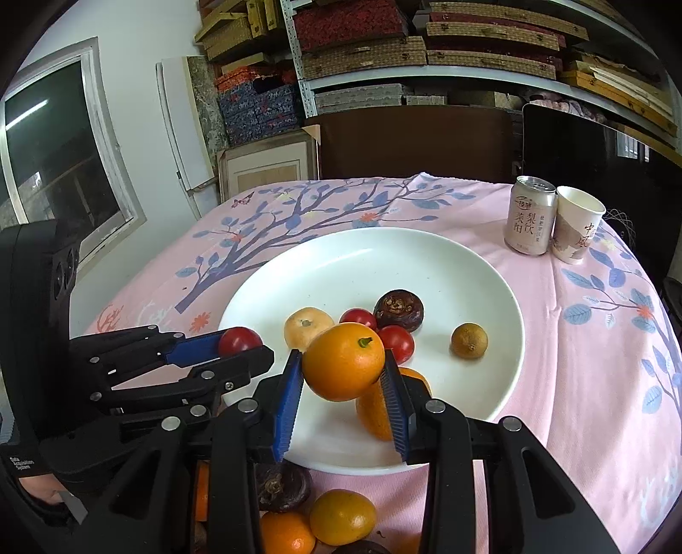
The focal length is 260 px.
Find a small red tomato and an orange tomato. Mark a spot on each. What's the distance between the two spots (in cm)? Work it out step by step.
Small red tomato: at (396, 339), depth: about 18.3 cm
Orange tomato: at (344, 358), depth: about 10.2 cm
Difference in the image plane: about 3.9 cm
Depth difference = 18.3 - 10.2 = 8.1 cm
Distance = sqrt(difference in the image plane^2 + depth difference^2) = sqrt(3.9^2 + 8.1^2) = 9.0 cm
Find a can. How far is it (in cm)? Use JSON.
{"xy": [533, 197], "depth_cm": 22.7}
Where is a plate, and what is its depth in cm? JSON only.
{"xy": [344, 270], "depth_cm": 28.9}
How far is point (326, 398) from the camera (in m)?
0.11
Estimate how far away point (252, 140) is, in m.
1.20
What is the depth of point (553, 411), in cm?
13.2
